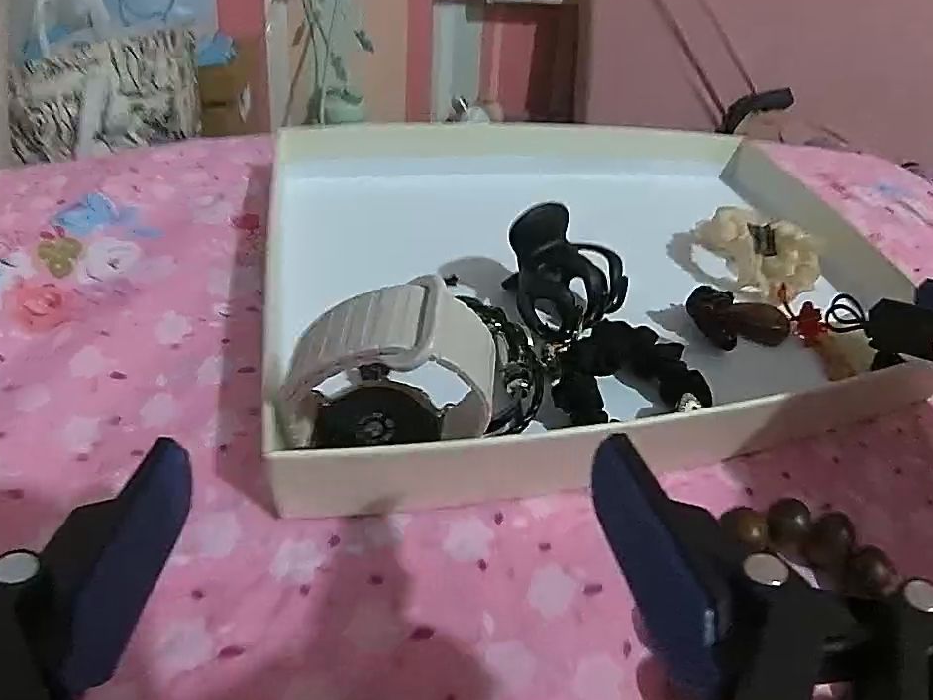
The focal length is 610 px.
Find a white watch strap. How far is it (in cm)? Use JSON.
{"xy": [413, 323], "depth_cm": 14.8}
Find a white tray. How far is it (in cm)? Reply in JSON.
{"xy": [374, 207], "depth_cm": 34.0}
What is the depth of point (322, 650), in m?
0.14
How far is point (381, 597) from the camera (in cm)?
15.8
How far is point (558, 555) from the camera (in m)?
0.17
